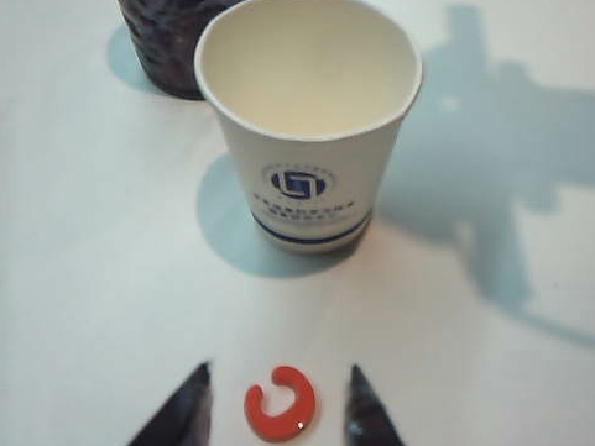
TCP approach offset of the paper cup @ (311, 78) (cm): 15
